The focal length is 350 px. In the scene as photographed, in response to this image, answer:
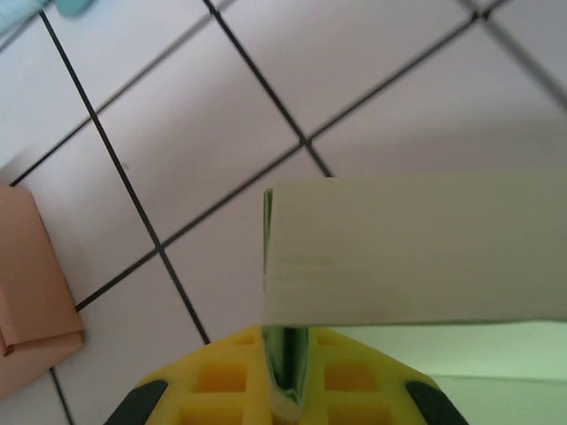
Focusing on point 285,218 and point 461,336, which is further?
point 461,336

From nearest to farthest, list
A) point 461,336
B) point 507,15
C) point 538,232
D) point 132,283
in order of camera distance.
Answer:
point 538,232
point 461,336
point 507,15
point 132,283

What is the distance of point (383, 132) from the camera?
169 mm

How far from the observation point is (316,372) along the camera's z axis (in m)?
0.068

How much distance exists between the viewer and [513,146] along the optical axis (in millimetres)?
152

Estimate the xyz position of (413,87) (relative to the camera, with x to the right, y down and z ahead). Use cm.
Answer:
(6.3, -6.1, 16.7)

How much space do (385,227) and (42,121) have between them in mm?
256

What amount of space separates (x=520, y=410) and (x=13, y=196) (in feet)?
0.934

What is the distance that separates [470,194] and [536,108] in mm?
119

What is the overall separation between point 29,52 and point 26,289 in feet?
0.560

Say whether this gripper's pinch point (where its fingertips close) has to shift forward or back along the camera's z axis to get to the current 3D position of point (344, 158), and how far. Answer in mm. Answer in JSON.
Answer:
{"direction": "forward", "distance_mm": 79}

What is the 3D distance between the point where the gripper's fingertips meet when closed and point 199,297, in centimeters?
10.3

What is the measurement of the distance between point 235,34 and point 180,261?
0.434 feet

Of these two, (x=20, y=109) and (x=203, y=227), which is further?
(x=20, y=109)

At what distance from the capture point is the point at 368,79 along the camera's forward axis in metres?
0.174

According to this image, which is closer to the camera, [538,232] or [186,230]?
[538,232]

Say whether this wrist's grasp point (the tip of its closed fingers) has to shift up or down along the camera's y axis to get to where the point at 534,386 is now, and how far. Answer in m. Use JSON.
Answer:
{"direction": "down", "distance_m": 0.035}

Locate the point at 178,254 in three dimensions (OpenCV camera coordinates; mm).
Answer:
(-57, 22, 193)

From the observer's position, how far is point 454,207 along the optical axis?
0.066 meters

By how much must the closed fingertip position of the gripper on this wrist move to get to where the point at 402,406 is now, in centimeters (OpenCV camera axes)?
(1.8, -0.3, -3.8)

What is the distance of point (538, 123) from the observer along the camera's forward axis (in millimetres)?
150

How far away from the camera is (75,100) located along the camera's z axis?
0.747ft

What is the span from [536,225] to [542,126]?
0.118 m

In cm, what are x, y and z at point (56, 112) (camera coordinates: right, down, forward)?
(-15.0, -6.8, 23.1)

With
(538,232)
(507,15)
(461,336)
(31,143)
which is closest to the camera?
(538,232)

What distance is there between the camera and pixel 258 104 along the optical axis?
189 mm

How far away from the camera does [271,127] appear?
0.186 meters
